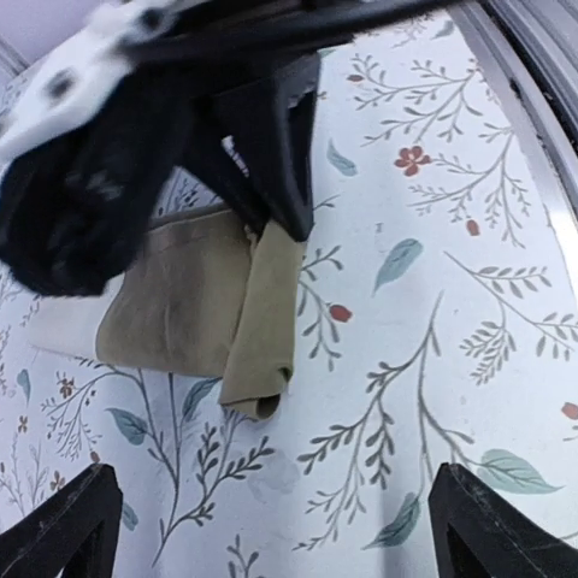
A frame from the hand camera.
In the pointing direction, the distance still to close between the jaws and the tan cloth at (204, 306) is 4 in.
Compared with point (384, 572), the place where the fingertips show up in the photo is higher.
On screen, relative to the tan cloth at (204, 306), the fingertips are lower.
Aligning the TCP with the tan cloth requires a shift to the left.
